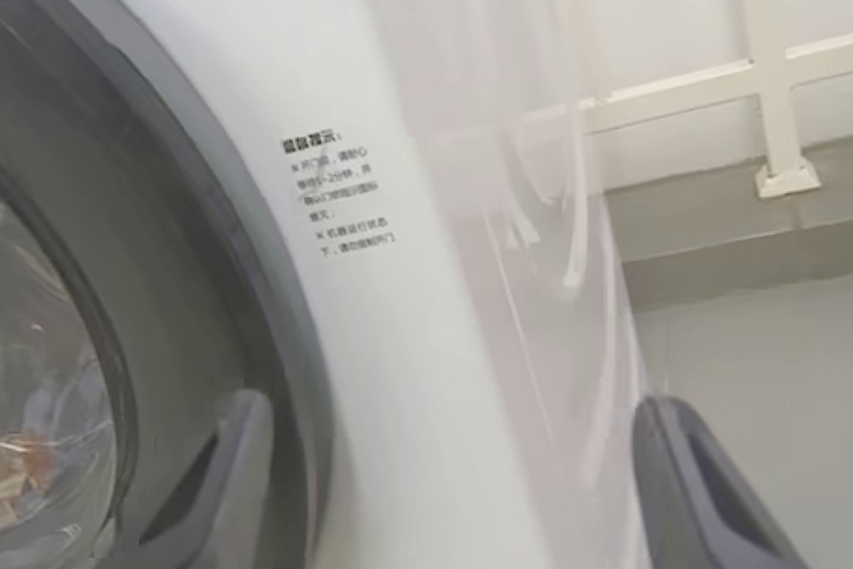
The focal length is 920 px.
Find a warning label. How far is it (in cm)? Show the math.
Pixel: (337, 184)
Edges: (320, 129), (357, 252)
Apparent span = √((357 - 320)² + (252 - 129)²) = 128 px
Physical span ≈ 4.6 cm
Depth = focal length × physical span / apparent span = 920 × 4.6 / 128 = 33.1 cm
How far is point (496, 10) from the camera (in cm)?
47.5
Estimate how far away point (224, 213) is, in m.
0.32
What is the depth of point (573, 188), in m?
0.63
